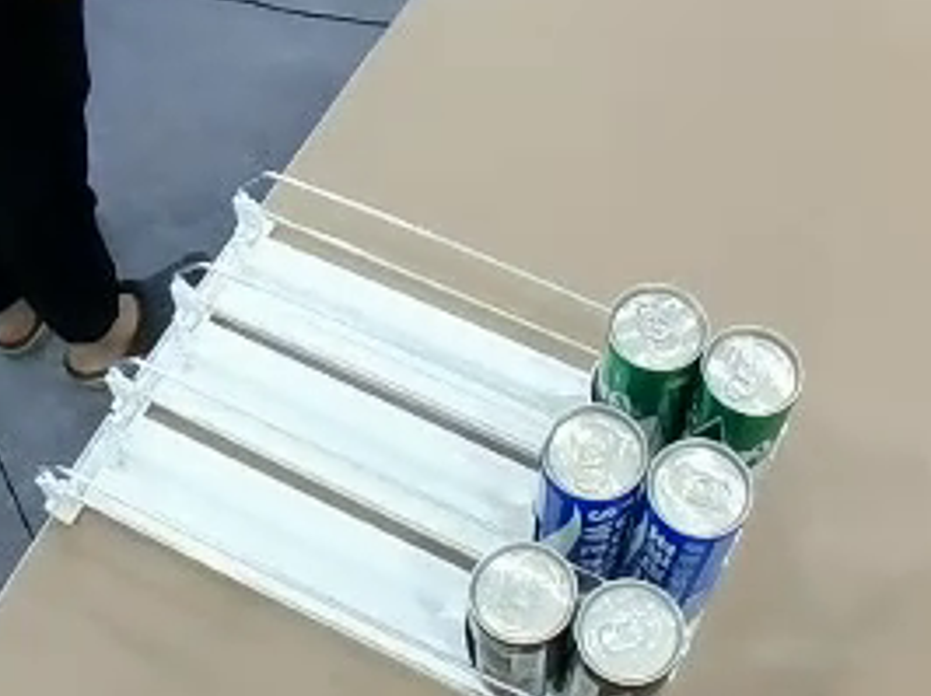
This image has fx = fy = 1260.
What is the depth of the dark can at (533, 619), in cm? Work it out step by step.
Actual size ≈ 4.6 cm
Endpoints: (471, 612), (568, 623)
Size in pixels = √((568 - 471)² + (623 - 612)²) = 98 px
Depth = focal length · actual size / size in pixels = 1260 · 4.6 / 98 = 59.1 cm
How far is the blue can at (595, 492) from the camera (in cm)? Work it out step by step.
Actual size ≈ 4.7 cm
Endpoints: (540, 485), (638, 498)
Size in pixels = √((638 - 540)² + (498 - 485)²) = 99 px
Depth = focal length · actual size / size in pixels = 1260 · 4.7 / 99 = 59.8 cm
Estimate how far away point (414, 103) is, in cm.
86.5
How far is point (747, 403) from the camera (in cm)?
60.2
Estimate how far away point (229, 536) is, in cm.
73.9
